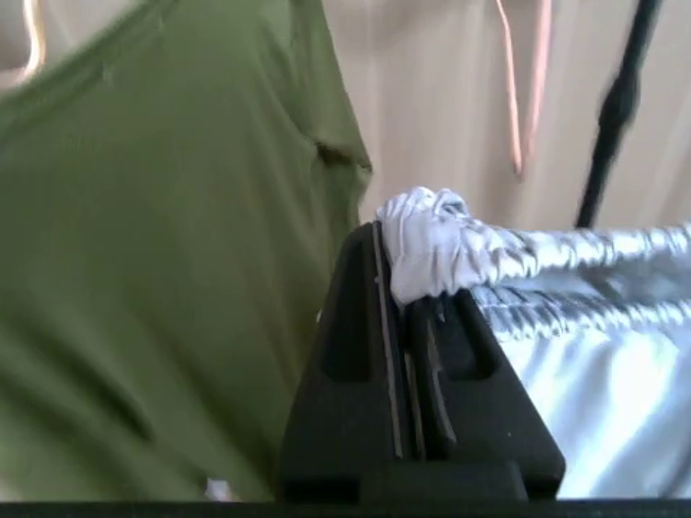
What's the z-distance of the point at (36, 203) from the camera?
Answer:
20.6 centimetres.
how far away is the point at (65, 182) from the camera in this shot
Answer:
21.6 centimetres.
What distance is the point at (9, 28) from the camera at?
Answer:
40.1 centimetres.
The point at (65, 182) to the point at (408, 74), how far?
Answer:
47.6 centimetres.
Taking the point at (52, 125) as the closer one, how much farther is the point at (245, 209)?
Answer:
13.7 centimetres.
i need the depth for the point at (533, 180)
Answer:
79.3 centimetres.
